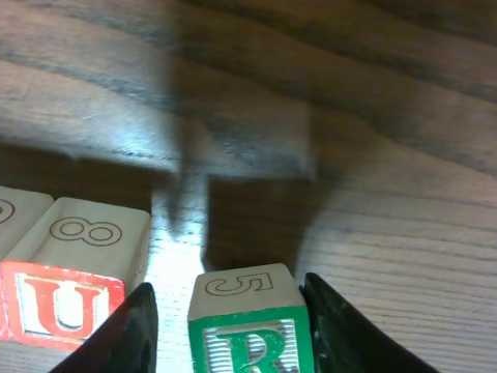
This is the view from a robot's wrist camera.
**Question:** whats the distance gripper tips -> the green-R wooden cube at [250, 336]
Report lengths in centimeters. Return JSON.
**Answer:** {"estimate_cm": 1.4}

